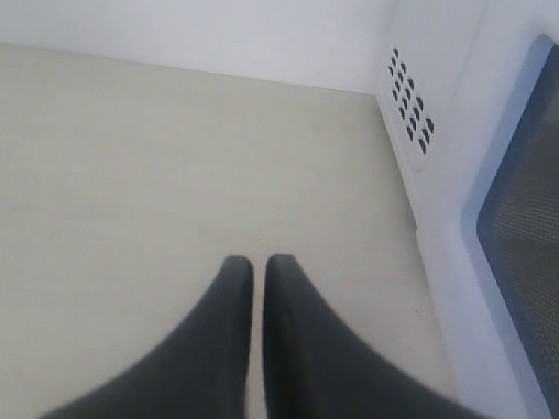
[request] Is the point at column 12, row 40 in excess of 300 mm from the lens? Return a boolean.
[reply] true
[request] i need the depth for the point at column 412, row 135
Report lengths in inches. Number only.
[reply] 19.9
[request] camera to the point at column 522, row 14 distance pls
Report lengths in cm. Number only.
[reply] 31.2
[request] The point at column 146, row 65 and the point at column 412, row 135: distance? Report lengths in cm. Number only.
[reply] 34.0
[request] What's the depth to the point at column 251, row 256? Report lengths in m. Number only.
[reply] 0.409
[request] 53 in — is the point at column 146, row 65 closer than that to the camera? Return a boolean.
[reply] true
